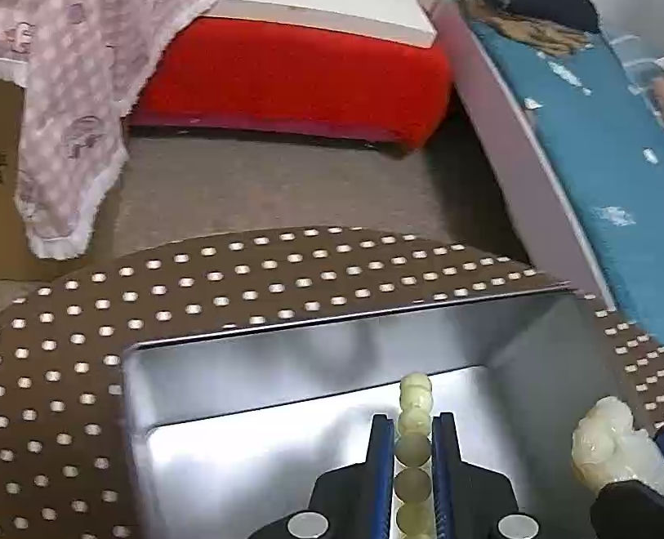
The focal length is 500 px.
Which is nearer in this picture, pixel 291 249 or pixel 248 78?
pixel 291 249

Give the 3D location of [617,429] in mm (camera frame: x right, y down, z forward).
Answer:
(68, 38, 103)

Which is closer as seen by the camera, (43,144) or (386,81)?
(43,144)

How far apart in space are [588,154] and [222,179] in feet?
2.682

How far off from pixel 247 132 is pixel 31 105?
2.777ft

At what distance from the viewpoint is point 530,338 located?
17.6 centimetres

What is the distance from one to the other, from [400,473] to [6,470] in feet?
0.444

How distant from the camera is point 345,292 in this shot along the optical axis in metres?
0.216

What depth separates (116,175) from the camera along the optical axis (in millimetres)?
650

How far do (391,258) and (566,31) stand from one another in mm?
1220

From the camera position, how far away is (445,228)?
1284 mm

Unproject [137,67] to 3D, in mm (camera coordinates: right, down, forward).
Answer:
(-320, -321, 723)

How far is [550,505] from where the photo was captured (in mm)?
167

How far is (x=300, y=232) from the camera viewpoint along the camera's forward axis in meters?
0.227

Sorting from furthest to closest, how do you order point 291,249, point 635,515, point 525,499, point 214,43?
point 214,43 → point 291,249 → point 525,499 → point 635,515

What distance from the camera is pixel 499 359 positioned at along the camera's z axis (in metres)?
0.194

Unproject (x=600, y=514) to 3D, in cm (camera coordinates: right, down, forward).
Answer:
(5.7, 5.4, 8.9)

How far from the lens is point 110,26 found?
54.7 cm

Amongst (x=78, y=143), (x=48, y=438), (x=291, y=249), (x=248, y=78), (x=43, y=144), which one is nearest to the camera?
(x=48, y=438)

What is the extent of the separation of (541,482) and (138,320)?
0.555 feet

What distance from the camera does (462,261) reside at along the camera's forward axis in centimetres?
24.4

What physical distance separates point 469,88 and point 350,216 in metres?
0.431
